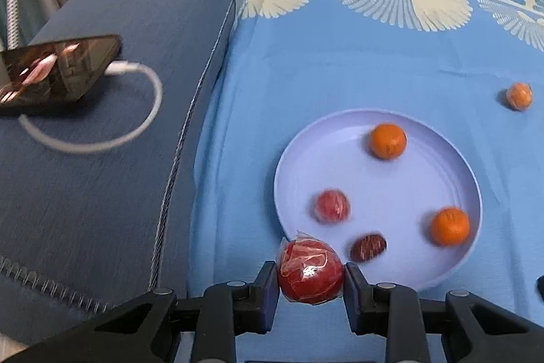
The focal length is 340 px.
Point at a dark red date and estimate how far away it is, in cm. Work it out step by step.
Position in the image: (368, 247)
Edge pixels: (349, 255), (385, 239)
Span in the image = sqrt((385 - 349)**2 + (255 - 239)**2) = 39 px
Physical span ~ 3.4 cm
Distance from the camera = focal length * physical span / span in the image = 340 * 3.4 / 39 = 29.6 cm
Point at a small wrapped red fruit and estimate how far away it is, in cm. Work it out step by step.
Position in the image: (332, 205)
Edge pixels: (313, 206), (350, 206)
Span in the image = 350 - 313 = 37 px
Physical span ~ 3.2 cm
Distance from the camera = focal length * physical span / span in the image = 340 * 3.2 / 37 = 29.4 cm
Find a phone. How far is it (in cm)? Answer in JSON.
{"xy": [42, 74], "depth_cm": 17.8}
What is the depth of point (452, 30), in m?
0.494
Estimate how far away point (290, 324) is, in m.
0.261
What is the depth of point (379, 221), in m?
0.309
